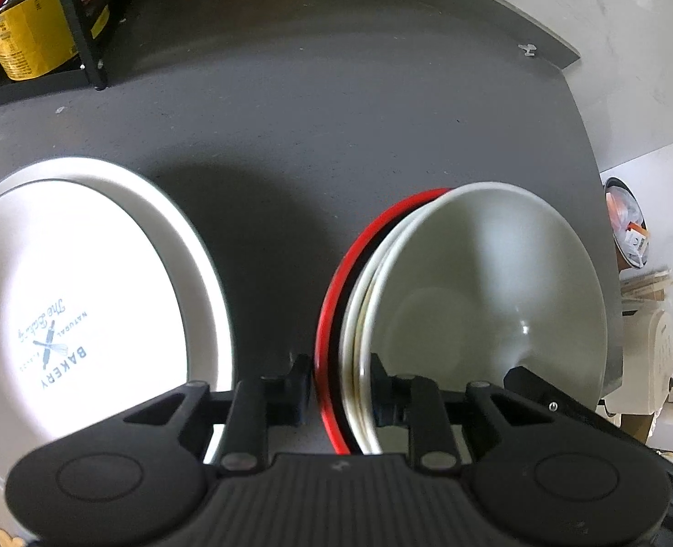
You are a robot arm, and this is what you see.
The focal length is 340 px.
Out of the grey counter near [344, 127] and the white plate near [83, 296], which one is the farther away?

The farther one is the grey counter.

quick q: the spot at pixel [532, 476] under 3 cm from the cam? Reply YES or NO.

NO.

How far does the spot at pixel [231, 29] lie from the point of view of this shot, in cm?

Depth: 22.2 cm.

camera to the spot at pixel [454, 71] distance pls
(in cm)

Its depth is about 29.1 cm.

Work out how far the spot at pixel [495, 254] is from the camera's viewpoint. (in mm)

Approximately 169 mm.

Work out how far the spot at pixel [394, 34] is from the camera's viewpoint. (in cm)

Close to 27.3 cm.

